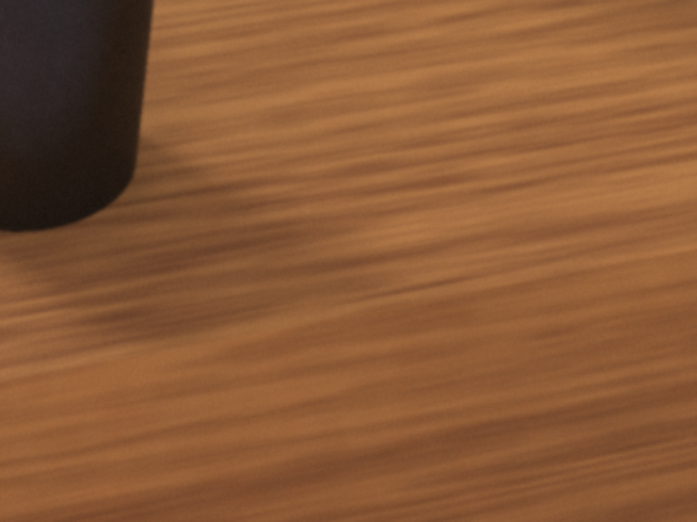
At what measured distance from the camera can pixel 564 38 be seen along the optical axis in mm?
514

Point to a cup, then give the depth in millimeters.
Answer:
(9, 16), 386 millimeters

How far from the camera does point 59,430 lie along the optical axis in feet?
1.358

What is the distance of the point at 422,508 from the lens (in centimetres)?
47.6

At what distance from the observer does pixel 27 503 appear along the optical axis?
42.7 centimetres

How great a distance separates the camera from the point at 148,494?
0.438 m
